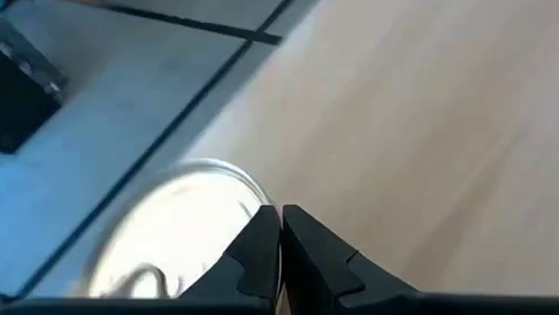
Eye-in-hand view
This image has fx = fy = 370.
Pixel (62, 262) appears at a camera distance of 1.62 m.
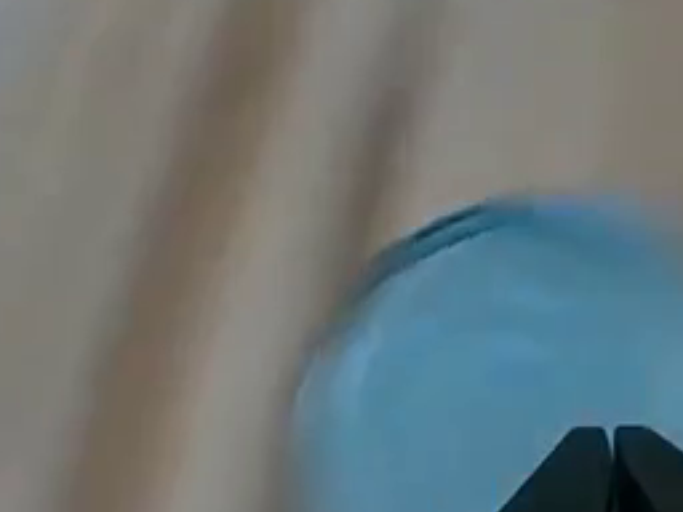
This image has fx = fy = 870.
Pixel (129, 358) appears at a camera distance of 0.25 m.
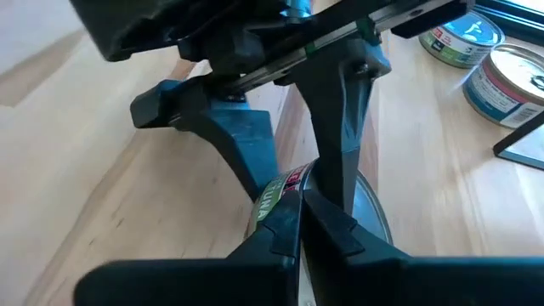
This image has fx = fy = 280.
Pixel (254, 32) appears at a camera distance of 0.12 m.
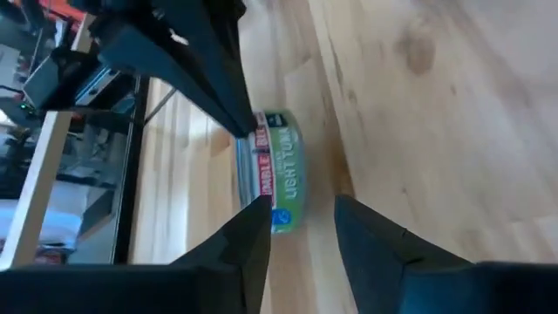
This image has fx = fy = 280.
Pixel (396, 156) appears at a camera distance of 0.17 m.
